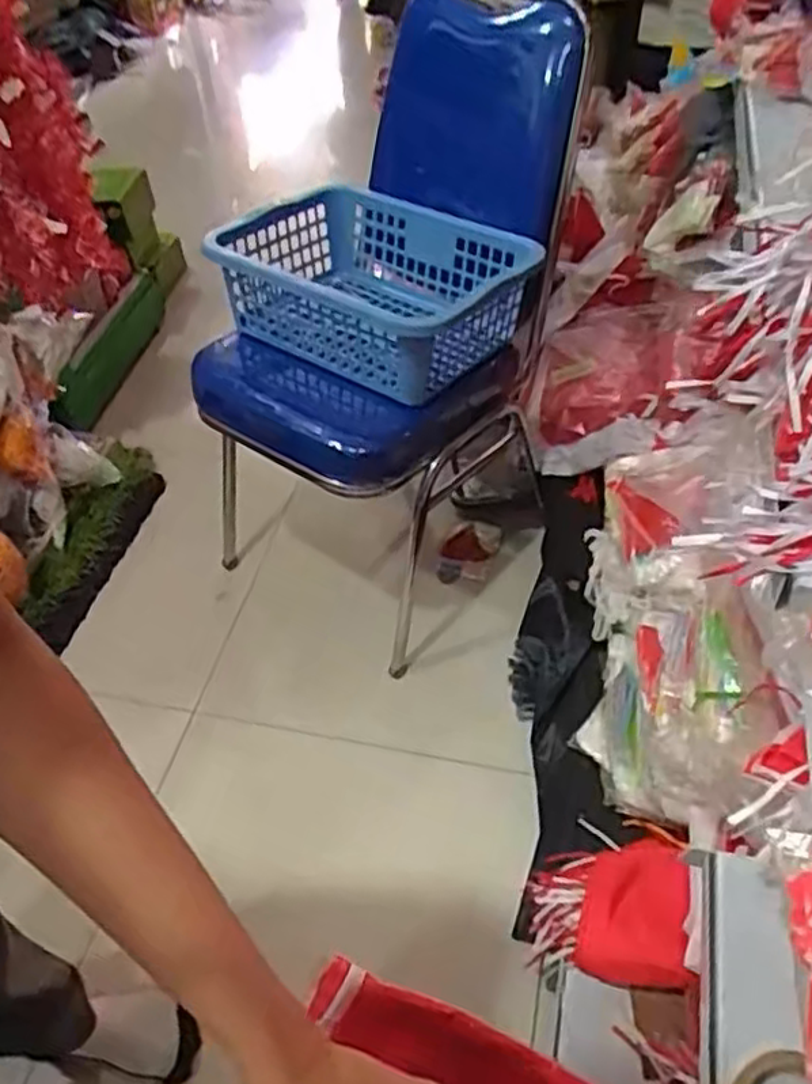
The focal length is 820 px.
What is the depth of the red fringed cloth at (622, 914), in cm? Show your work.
Endpoints: (528, 899), (690, 899)
Physical size ≈ 18.9 cm
Size in pixels = 690 - 528 = 162 px
Depth = focal length · physical size / size in pixels = 820 · 18.9 / 162 = 95.7 cm
